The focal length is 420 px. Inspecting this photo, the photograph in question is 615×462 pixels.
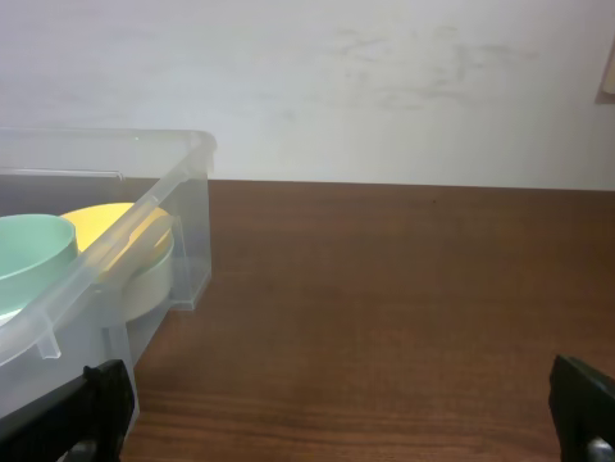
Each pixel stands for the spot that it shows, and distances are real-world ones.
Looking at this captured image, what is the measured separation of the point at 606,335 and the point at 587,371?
0.330 m

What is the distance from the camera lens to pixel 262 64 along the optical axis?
1.812 ft

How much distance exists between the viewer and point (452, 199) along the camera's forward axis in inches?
22.31

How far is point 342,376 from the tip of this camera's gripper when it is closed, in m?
0.225

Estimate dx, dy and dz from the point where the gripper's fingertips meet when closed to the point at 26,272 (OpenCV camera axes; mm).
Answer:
(-141, -14, 113)

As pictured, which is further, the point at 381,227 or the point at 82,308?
the point at 381,227

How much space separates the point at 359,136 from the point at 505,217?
0.224 m

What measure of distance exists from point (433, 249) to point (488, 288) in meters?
0.079

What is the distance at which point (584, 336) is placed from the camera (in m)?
0.334

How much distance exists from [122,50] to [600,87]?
2.076ft

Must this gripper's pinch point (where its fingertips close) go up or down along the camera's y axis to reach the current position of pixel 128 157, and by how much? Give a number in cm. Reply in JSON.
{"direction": "up", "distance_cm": 10.3}

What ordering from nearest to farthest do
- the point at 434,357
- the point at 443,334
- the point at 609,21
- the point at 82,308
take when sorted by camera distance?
the point at 82,308 → the point at 434,357 → the point at 443,334 → the point at 609,21

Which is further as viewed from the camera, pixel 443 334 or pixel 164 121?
pixel 164 121

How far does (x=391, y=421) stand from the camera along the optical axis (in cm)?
27.3

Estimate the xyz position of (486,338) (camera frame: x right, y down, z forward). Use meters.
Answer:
(0.148, 0.089, 0.335)

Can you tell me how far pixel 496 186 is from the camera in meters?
0.598

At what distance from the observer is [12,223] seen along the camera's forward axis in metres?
0.255

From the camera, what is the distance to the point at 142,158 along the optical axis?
0.393m

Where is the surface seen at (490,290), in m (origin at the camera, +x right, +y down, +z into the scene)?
(0.176, 0.057, 0.390)

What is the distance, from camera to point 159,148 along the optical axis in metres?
0.387

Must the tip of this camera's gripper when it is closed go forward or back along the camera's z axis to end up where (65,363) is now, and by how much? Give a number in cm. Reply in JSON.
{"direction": "forward", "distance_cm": 11.2}

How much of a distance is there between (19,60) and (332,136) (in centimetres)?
43.8

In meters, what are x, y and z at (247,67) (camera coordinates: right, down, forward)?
(-0.078, -0.217, 0.555)

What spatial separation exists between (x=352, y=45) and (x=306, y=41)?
0.195ft

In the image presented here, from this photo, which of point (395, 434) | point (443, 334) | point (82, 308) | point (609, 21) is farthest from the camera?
point (609, 21)

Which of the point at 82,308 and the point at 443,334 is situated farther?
the point at 443,334

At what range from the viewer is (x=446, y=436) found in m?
0.261
